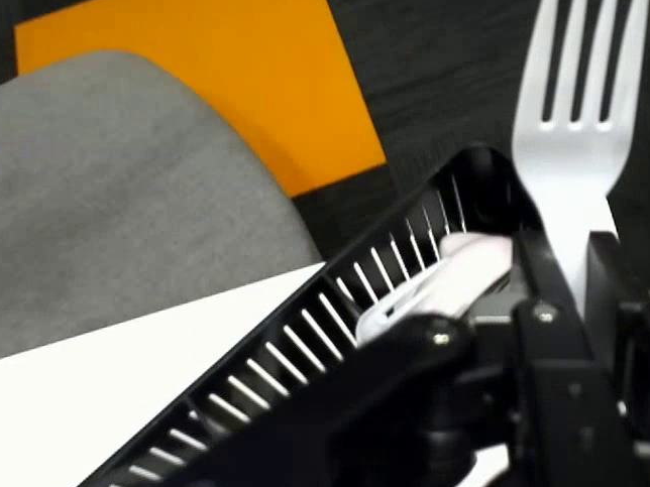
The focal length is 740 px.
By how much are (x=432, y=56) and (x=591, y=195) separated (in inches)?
43.45

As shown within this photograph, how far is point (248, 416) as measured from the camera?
338 millimetres

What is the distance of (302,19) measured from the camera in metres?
1.324

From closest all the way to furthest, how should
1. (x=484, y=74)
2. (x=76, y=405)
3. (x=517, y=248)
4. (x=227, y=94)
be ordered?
1. (x=517, y=248)
2. (x=76, y=405)
3. (x=484, y=74)
4. (x=227, y=94)

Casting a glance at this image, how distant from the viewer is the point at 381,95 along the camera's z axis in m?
1.217

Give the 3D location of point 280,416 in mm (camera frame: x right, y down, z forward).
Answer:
(-6, 23, 104)

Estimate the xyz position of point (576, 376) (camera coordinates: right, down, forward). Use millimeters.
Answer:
(35, 19, 100)

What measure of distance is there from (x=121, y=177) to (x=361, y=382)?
0.731 metres

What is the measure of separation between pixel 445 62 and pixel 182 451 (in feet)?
3.320

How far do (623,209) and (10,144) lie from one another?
2.621 feet

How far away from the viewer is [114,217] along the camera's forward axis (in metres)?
0.789

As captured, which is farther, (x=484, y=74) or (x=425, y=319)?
(x=484, y=74)

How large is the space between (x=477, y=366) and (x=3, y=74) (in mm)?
1470

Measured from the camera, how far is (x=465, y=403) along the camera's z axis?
0.396ft

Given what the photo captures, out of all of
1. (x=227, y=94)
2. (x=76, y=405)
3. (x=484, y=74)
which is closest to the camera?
(x=76, y=405)

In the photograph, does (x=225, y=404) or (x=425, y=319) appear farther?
(x=225, y=404)

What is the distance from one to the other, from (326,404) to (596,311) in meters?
0.068

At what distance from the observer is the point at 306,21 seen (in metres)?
1.319

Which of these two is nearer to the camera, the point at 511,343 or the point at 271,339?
the point at 511,343

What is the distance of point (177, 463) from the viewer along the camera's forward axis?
0.322m

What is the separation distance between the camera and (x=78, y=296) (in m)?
0.758

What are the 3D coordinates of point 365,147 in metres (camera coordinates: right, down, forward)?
(0.067, -0.155, 1.187)

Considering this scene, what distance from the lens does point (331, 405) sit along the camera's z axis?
105 mm
